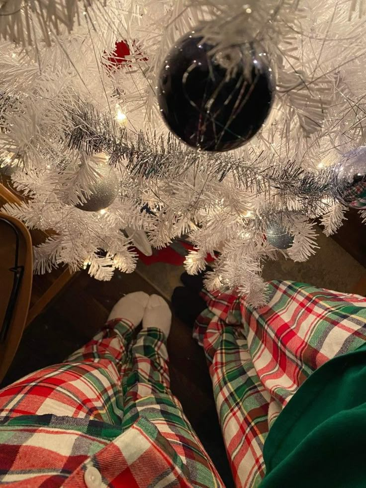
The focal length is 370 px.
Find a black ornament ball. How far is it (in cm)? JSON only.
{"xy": [215, 92], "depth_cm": 23.2}
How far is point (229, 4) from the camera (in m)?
0.229
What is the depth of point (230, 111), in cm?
23.7
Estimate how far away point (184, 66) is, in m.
0.235
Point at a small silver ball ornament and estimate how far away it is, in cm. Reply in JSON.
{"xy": [101, 190], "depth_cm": 44.4}
